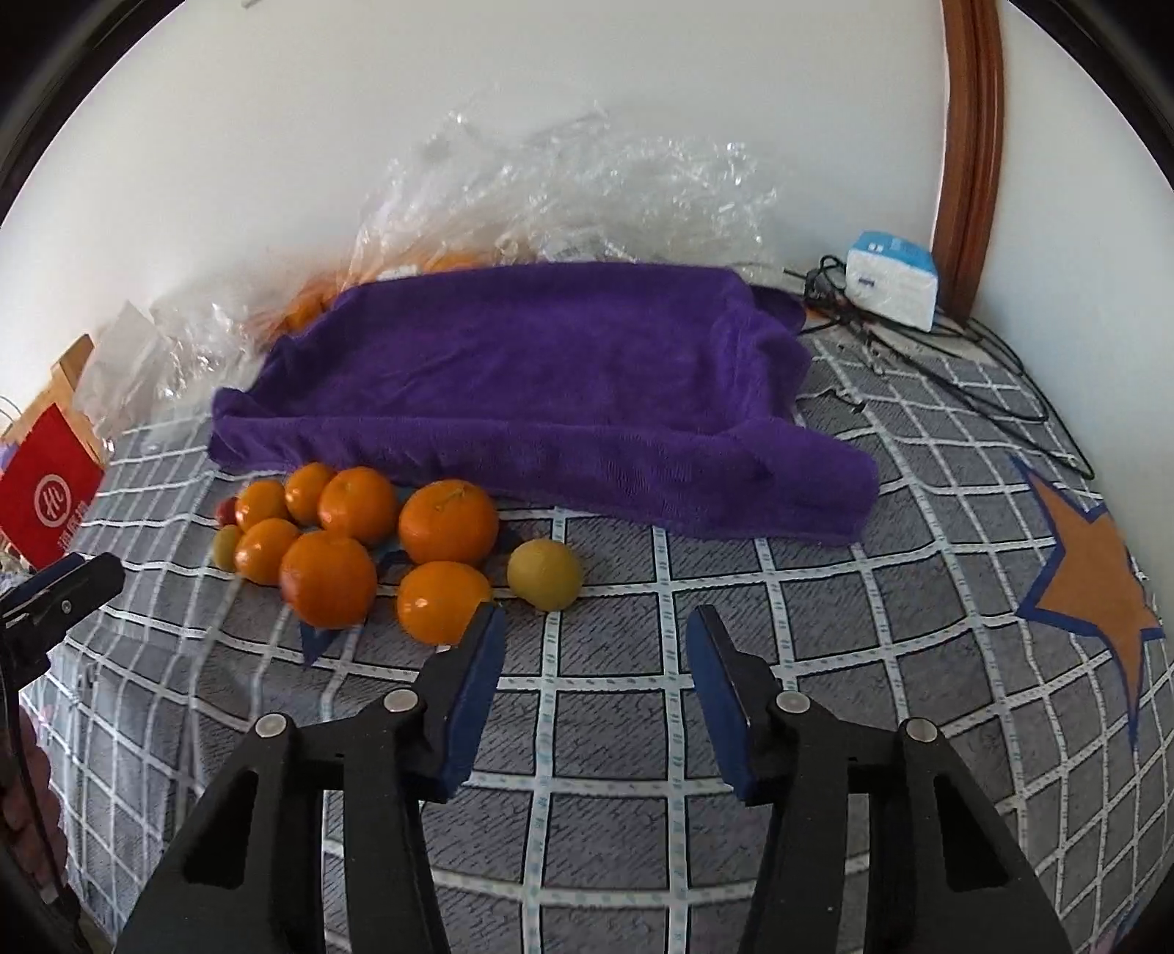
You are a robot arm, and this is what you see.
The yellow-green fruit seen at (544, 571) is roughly 2.8 centimeters across.
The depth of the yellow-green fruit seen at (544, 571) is 16.0 centimeters.
